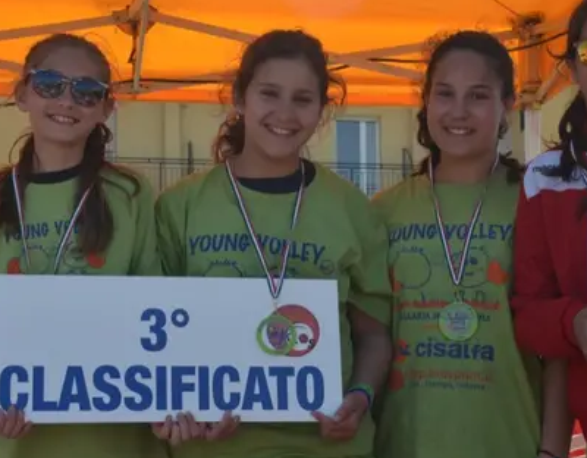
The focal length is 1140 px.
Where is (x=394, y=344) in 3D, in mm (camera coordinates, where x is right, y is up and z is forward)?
(242, -277, 2747)

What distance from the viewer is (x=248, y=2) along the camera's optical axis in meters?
5.75

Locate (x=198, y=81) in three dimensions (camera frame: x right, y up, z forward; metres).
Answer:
(-0.53, 0.83, 6.43)

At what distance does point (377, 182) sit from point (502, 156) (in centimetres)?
1896

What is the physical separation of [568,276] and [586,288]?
0.05m

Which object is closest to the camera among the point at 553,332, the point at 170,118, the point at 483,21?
the point at 553,332

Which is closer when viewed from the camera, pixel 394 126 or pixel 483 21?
pixel 483 21

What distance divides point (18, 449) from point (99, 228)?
0.52m

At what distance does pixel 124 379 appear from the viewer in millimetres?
2452

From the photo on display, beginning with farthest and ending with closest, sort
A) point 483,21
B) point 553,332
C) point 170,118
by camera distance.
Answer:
point 170,118 > point 483,21 > point 553,332

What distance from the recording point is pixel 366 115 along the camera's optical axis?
72.5ft

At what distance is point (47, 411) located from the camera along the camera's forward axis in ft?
7.87

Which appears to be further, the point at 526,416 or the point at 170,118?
the point at 170,118

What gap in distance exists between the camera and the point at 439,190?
285cm

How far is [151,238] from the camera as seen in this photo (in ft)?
8.78

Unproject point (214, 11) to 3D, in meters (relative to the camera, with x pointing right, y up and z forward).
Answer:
(-0.40, 1.12, 5.85)

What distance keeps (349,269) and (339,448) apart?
0.43 metres

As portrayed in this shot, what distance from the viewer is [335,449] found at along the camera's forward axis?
2.56 m

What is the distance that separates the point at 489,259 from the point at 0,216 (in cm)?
115

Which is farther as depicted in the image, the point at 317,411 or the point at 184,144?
the point at 184,144

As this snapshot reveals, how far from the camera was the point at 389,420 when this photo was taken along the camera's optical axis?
272 cm

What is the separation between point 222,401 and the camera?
247 centimetres

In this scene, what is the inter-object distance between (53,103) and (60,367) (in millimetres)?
639
